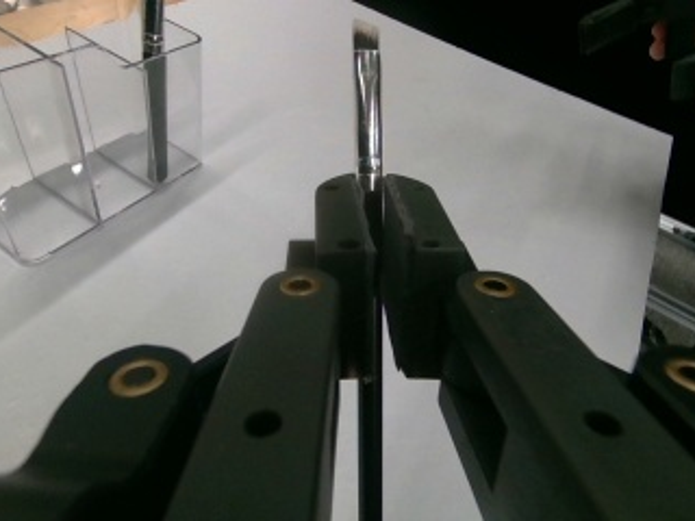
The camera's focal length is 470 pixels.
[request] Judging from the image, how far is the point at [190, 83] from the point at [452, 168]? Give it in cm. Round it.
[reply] ~21 centimeters
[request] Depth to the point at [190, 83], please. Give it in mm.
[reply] ~264 millimeters
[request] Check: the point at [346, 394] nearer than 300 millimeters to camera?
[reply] yes
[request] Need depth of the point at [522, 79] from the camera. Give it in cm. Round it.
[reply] ~54 centimeters
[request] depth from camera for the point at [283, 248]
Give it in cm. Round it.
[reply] ~28 centimeters
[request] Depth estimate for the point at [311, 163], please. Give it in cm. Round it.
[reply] ~34 centimeters
